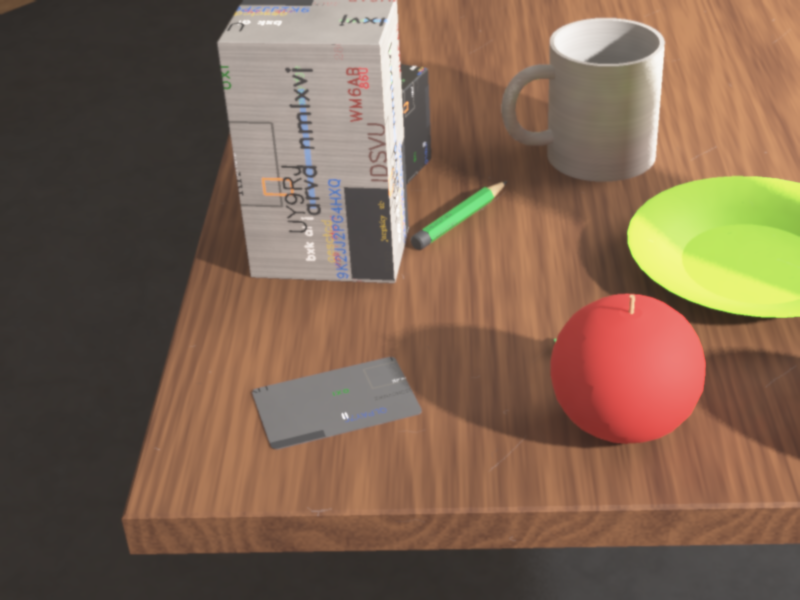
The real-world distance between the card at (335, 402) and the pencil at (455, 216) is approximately 19 cm.
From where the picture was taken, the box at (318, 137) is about 75 cm away.
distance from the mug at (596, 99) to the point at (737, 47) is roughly 26 cm
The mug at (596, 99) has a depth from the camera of 85 cm.
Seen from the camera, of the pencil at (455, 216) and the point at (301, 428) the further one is the pencil at (455, 216).
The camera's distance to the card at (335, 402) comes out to 71 cm.
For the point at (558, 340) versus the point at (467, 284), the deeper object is the point at (467, 284).
